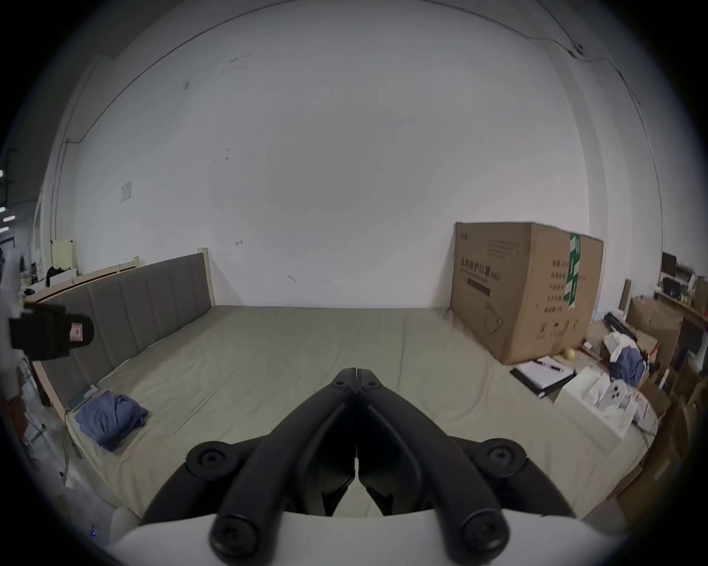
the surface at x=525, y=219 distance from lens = 99.6 cm
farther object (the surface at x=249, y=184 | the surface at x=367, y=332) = the surface at x=249, y=184
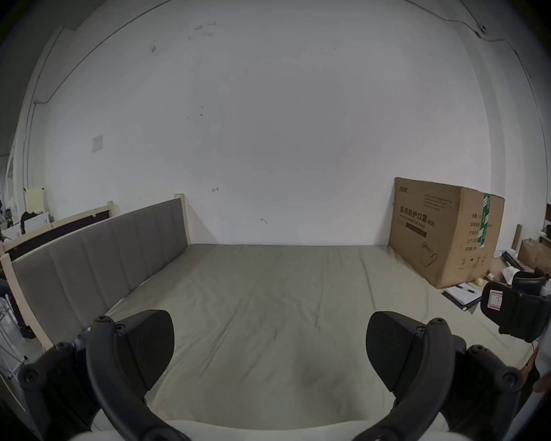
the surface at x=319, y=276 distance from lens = 83.7 cm
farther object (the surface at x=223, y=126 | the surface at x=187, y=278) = the surface at x=223, y=126
